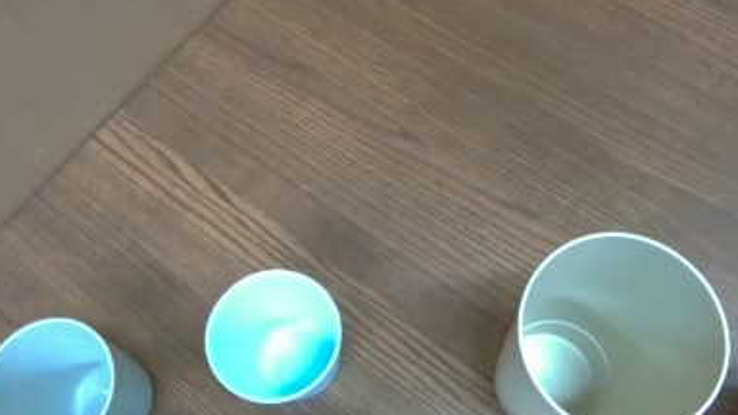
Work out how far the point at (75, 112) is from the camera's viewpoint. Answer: ~51.0cm
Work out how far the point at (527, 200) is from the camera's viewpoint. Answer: ~46.5cm
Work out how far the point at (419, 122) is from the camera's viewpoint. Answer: ~49.8cm
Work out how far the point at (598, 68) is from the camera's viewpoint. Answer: ~50.6cm
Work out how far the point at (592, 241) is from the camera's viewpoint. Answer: ~28.2cm
